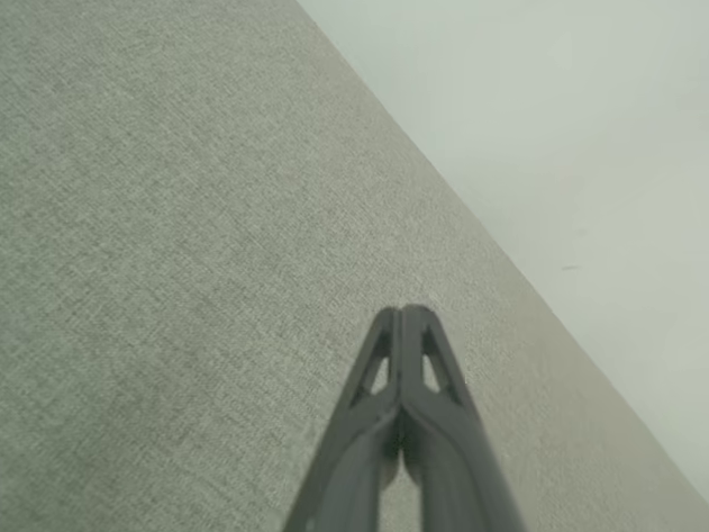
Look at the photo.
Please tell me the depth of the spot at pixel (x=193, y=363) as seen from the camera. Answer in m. Around 0.165 meters
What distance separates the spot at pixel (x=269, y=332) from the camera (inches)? Around 7.5 inches
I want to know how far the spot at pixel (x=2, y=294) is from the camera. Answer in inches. Around 5.4 inches
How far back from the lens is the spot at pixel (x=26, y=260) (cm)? Around 14.6 centimeters
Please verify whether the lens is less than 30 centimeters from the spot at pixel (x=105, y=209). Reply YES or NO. YES
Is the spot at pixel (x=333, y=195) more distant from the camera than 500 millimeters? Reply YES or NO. NO
